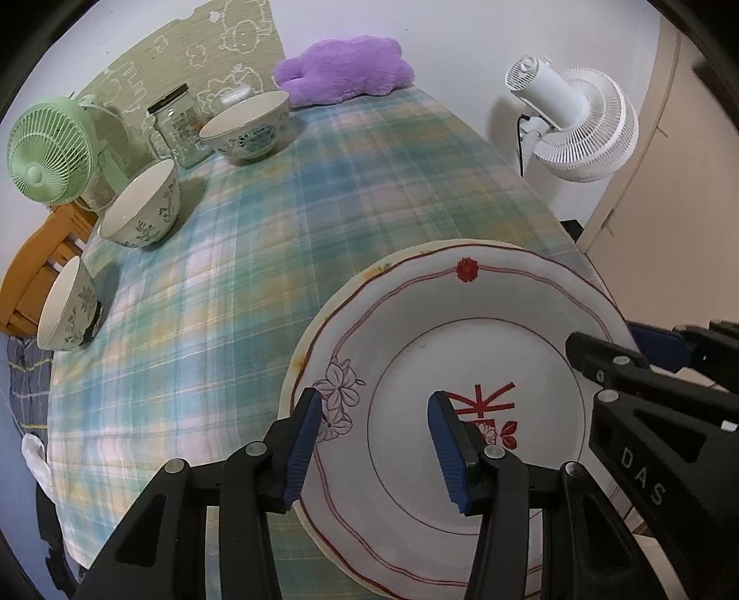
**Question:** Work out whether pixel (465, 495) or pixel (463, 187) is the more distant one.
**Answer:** Pixel (463, 187).

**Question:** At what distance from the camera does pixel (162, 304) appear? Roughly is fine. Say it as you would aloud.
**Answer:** Twenty-two centimetres.

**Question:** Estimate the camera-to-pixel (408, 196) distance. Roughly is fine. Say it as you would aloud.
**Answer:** Twenty-four centimetres.

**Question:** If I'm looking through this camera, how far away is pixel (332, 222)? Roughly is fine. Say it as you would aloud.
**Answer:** Twenty-three centimetres.

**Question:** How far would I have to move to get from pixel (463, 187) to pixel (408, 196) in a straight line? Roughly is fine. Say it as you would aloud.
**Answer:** Six centimetres.

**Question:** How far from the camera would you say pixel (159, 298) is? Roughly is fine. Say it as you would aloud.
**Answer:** Twenty-three centimetres.

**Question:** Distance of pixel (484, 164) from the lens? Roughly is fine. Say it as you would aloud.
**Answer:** Twenty-five centimetres.

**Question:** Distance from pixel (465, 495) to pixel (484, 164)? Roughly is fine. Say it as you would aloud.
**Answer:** Thirty centimetres.

